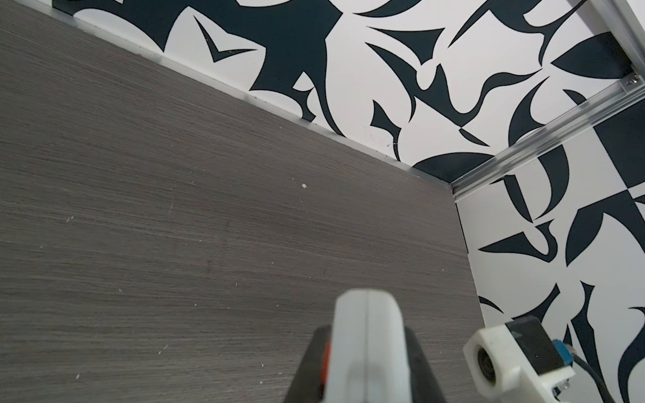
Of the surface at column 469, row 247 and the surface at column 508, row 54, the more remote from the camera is the surface at column 469, row 247.
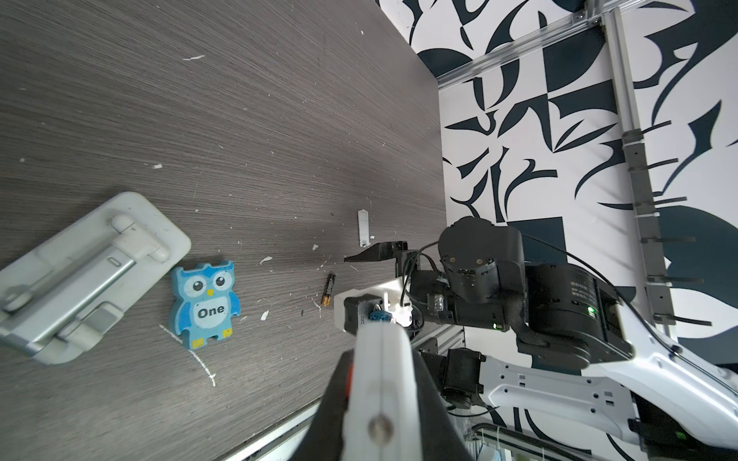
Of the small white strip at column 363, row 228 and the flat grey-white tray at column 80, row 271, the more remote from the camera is the small white strip.
